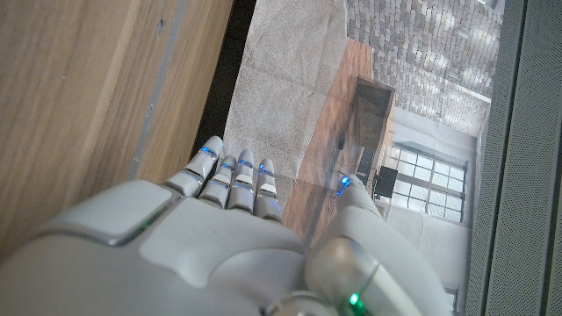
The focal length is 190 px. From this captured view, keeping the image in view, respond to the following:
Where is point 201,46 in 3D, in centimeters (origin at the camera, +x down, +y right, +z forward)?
(-19.7, -13.9, 35.8)

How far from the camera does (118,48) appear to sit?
0.538 feet

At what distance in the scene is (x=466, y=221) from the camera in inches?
23.43

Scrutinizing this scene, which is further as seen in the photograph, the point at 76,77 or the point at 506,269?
the point at 506,269

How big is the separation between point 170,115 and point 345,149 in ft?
1.362

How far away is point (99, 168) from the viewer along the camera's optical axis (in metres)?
0.179

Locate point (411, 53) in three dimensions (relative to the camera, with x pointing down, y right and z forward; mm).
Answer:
(-297, 396, 575)

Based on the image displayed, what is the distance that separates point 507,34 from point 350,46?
1.904 ft

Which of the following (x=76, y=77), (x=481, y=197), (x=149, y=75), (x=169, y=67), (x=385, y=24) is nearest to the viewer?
(x=76, y=77)

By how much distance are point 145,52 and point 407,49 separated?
0.668 metres

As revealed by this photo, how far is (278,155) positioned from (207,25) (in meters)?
0.286

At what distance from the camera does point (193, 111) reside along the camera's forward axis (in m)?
0.413

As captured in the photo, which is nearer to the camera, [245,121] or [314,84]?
[245,121]

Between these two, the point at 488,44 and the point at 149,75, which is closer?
the point at 149,75

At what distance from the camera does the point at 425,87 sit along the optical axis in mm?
581

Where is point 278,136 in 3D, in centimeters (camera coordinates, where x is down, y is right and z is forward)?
(-6.1, 0.4, 48.8)

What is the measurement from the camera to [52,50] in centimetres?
11.5

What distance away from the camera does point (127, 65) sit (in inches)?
7.12

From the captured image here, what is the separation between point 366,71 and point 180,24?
477mm

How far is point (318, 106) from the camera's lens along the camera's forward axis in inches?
20.15

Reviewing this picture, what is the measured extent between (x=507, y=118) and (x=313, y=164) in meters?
0.675

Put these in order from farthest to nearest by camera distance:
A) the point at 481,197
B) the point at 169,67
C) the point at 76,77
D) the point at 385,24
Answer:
the point at 481,197, the point at 385,24, the point at 169,67, the point at 76,77

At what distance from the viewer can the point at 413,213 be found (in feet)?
1.836
